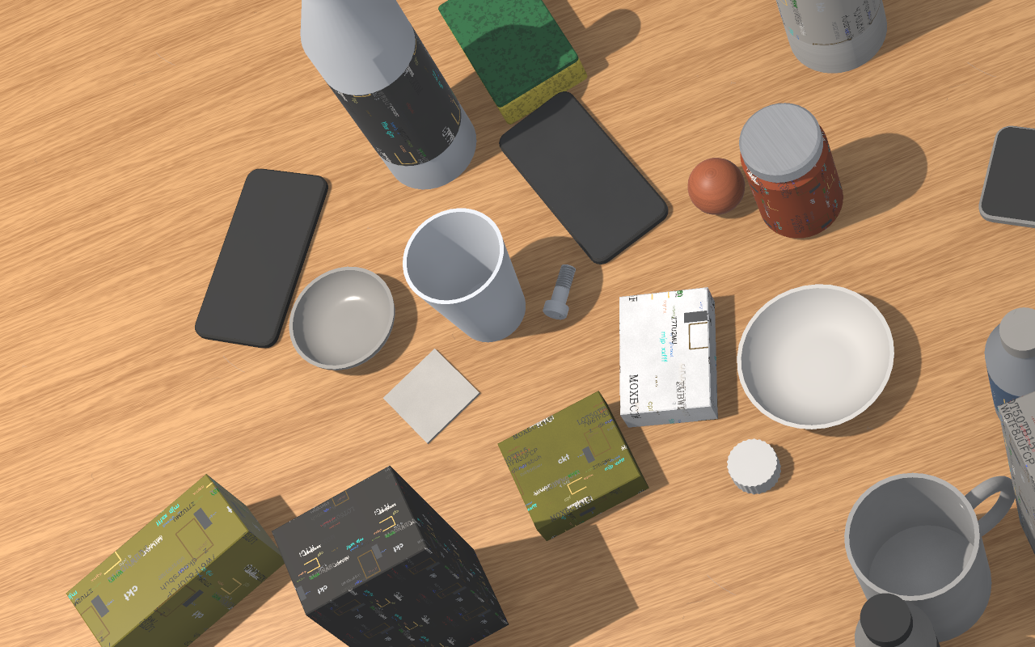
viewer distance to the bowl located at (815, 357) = 142 centimeters
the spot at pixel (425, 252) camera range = 146 centimeters
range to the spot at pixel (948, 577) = 133 centimeters
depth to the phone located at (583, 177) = 153 centimeters
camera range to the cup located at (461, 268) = 150 centimeters
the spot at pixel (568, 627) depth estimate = 139 centimeters
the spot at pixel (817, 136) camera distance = 138 centimeters
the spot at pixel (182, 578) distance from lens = 141 centimeters
